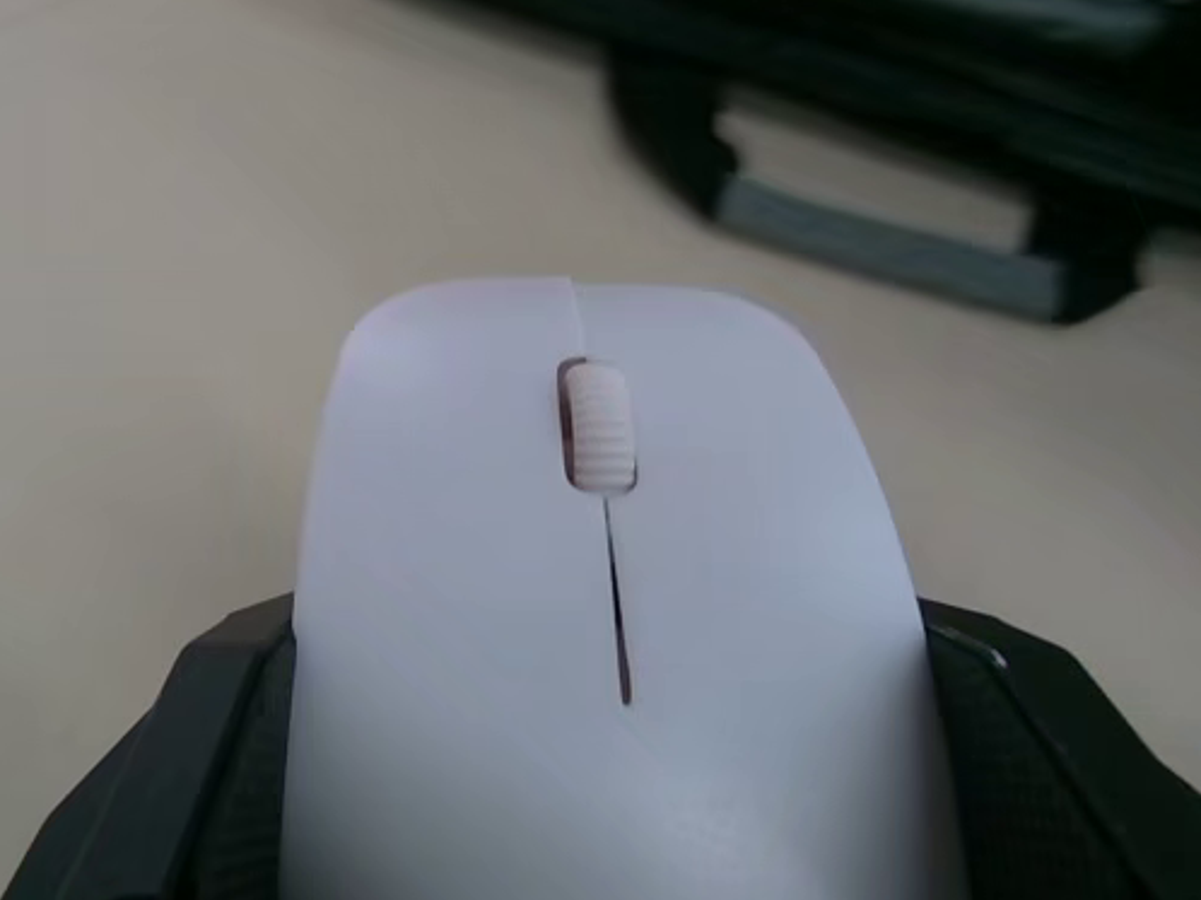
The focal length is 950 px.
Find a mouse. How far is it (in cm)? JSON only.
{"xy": [623, 831], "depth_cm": 6.8}
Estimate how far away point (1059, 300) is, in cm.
24.3
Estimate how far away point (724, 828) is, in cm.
6.9
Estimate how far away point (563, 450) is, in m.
0.09
